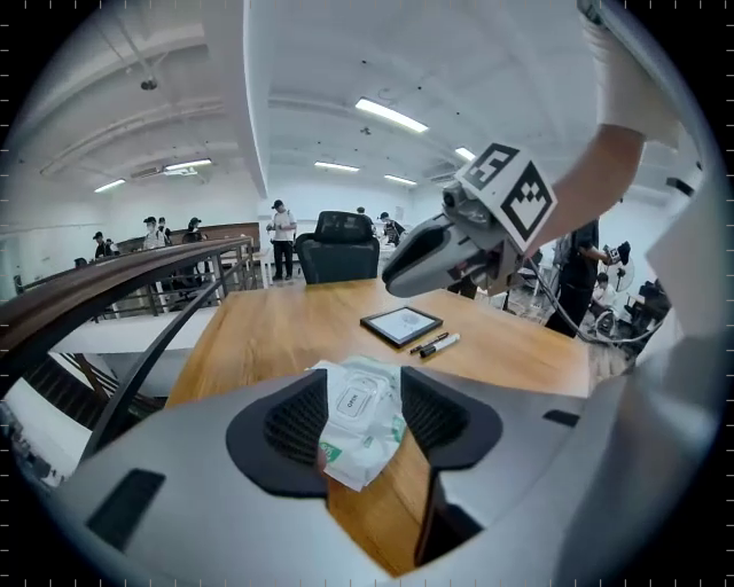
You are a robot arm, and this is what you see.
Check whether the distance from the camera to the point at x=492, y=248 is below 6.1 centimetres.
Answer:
no
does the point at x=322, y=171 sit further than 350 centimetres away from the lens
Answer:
yes
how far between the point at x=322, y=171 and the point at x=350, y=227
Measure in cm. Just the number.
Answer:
558.1
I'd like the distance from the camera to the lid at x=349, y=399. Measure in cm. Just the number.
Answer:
20.2
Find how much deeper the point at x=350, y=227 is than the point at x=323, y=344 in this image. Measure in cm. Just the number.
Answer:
58.2
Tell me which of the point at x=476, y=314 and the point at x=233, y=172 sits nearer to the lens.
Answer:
point at x=476, y=314
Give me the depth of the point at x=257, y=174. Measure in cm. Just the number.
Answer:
254.0
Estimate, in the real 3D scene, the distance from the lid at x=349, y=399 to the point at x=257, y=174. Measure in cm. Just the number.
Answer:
376.8
